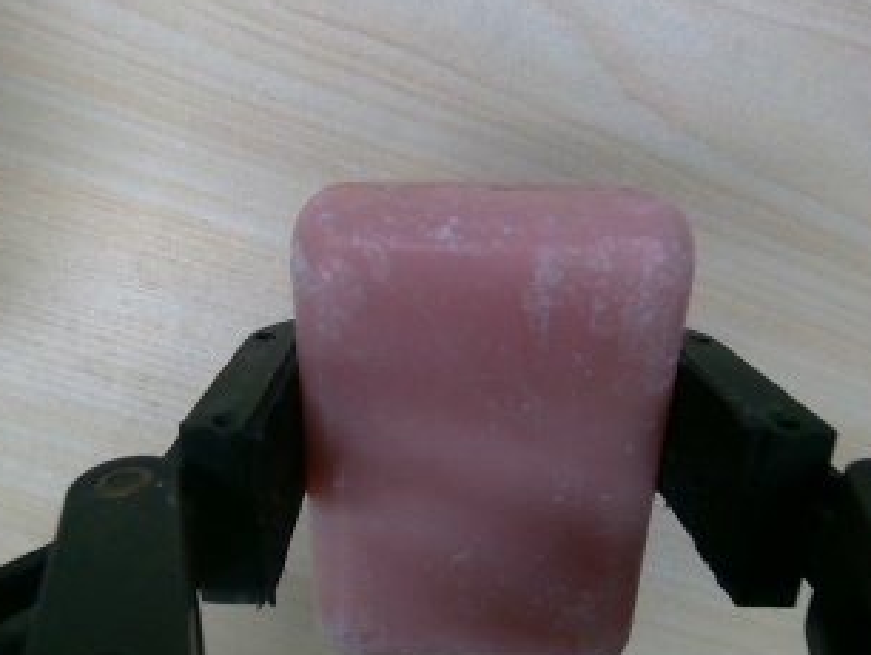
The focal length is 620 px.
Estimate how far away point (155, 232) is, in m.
0.142
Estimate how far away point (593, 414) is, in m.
0.081
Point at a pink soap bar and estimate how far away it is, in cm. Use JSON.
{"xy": [493, 297], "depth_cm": 7.6}
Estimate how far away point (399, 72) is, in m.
0.132
